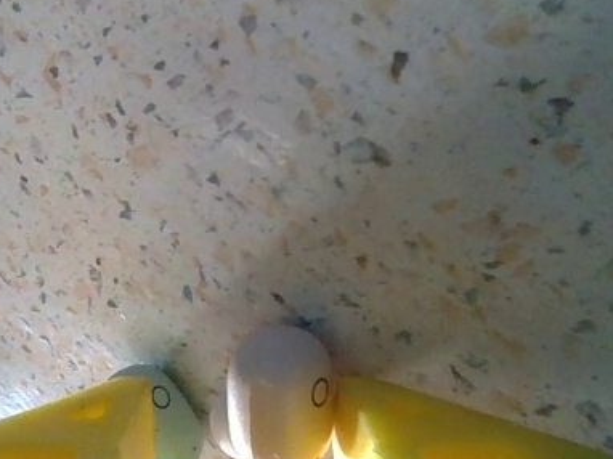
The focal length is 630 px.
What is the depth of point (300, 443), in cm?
8.8
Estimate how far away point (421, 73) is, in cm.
7.2
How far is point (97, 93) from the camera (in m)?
0.099
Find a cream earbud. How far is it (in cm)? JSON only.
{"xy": [271, 421], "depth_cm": 8.7}
